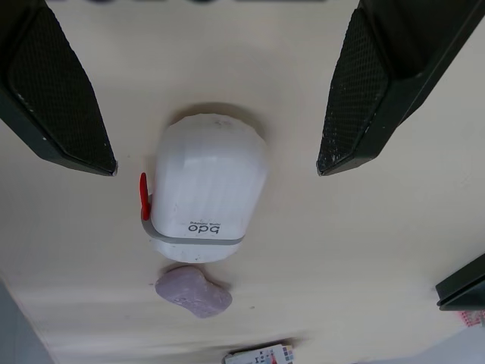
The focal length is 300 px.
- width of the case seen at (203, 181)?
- 61 millimetres, roughly.
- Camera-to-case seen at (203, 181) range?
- Depth: 151 millimetres.
